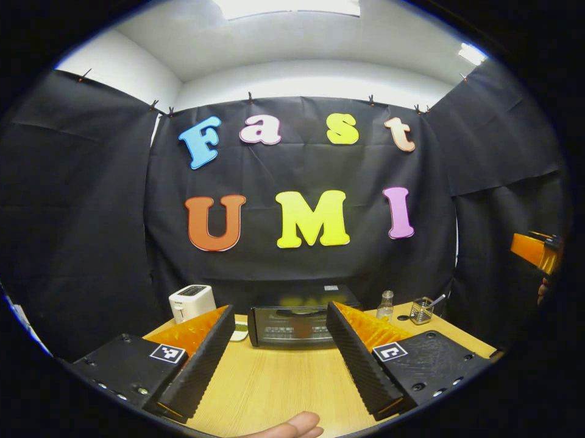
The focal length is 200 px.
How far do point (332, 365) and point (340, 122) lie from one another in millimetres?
1248

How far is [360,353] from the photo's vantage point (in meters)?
0.069

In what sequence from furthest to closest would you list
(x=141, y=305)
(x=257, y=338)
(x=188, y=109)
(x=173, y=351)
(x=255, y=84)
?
(x=255, y=84), (x=188, y=109), (x=141, y=305), (x=257, y=338), (x=173, y=351)

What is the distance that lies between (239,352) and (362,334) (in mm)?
598

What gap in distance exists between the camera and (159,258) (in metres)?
0.835

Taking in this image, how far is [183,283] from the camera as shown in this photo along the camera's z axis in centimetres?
83.9

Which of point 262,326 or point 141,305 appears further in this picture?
point 141,305

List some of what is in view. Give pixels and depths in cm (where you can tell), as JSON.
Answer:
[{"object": "white plastic toaster", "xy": [191, 303], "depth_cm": 56.6}, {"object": "small clear glass bottle", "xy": [386, 305]}, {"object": "black boxy electric oven", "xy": [294, 325], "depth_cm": 50.7}, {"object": "light wooden table", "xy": [284, 390]}, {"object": "utensil", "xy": [421, 309], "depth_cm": 51.8}]

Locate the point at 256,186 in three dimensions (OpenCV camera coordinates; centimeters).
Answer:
(-17.0, -17.9, 91.5)

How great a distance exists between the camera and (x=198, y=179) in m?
0.901

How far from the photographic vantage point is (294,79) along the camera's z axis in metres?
1.126

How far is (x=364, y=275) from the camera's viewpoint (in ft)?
2.825

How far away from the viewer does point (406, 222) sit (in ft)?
2.908

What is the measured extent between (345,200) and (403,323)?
2.246 feet

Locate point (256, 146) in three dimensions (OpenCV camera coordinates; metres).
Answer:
(-0.183, -0.425, 0.932)

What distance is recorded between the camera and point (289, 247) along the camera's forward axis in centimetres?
88.2

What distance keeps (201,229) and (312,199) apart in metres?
0.564

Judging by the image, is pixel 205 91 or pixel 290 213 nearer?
pixel 290 213
